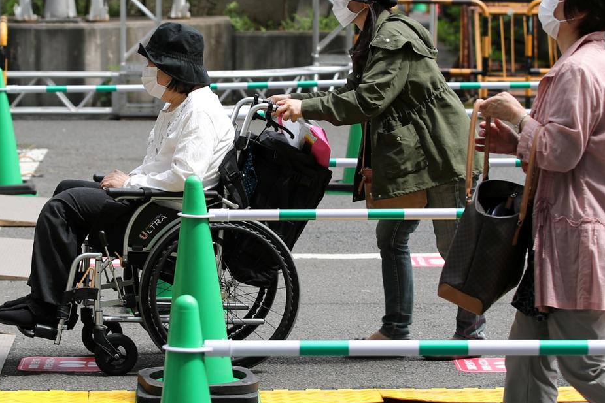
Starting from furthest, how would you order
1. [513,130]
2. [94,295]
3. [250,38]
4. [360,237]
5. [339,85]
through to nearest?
[250,38] → [339,85] → [360,237] → [94,295] → [513,130]

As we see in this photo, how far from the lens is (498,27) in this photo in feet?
116

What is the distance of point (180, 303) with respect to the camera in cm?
612

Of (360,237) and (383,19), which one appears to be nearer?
(383,19)

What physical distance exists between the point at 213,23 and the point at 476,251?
80.2ft

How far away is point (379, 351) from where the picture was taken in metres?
6.14

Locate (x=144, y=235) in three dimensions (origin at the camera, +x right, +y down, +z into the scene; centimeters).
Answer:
(-65, 14, 1003)

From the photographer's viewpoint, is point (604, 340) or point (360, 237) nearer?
point (604, 340)

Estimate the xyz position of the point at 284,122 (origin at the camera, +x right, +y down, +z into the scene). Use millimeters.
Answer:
(-79, -340, 10536)

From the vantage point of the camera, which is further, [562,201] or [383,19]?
[383,19]

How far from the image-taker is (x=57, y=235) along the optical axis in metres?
10.1

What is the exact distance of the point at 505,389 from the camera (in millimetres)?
7620

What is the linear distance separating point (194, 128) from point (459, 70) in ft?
55.7

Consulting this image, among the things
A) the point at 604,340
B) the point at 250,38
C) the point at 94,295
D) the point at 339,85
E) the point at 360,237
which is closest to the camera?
the point at 604,340

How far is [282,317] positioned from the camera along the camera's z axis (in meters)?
10.2

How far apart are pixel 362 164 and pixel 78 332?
1.81m

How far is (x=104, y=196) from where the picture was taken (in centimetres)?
1029

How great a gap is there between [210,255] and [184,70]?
154 centimetres

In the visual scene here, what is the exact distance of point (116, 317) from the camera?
10165mm

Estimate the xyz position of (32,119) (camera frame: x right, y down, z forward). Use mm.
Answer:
(-3108, -940, 28203)

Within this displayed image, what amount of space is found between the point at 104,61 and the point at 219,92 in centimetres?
155

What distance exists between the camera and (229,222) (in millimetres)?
9955

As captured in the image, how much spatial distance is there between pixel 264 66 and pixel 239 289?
2100 cm
